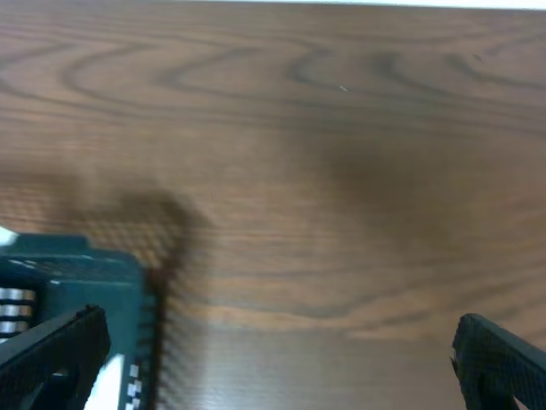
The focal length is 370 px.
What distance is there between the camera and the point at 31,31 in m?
0.408

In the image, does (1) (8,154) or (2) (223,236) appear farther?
(1) (8,154)

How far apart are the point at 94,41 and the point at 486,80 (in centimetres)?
42.0

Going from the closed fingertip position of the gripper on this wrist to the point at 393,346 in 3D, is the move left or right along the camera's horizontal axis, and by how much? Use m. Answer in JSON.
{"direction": "right", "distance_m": 0.100}

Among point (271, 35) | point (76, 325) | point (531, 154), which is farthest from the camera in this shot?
point (271, 35)

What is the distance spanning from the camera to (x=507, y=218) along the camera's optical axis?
0.337 metres

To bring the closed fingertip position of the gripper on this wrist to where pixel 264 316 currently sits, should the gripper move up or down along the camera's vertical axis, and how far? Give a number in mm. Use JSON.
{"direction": "down", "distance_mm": 61}

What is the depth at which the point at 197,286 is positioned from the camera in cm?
32.7

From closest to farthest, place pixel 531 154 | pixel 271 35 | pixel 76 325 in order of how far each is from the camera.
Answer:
pixel 76 325
pixel 531 154
pixel 271 35

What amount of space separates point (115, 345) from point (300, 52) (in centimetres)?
33.4

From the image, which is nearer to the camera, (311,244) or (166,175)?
(311,244)

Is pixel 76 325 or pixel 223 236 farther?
pixel 223 236

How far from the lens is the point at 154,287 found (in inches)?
12.16

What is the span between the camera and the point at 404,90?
14.82 inches

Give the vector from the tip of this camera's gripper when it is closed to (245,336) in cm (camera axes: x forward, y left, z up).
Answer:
(21.9, 2.5, -7.7)

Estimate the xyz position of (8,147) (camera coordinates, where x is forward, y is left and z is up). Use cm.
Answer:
(36.9, 26.5, 5.8)

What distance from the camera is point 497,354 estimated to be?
76 millimetres

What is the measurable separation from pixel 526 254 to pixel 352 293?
0.162 meters

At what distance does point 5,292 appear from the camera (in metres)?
0.279

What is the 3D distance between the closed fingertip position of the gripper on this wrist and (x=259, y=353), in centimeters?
23.3

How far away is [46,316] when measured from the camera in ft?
1.037

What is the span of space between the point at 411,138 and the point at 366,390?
23.3cm

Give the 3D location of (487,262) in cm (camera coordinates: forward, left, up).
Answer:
(32.6, -19.2, -5.1)

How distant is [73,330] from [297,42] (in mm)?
378

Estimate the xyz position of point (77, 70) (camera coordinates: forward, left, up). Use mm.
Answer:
(392, 208, 144)

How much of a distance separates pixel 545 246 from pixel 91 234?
41.5cm

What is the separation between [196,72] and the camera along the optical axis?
0.388m
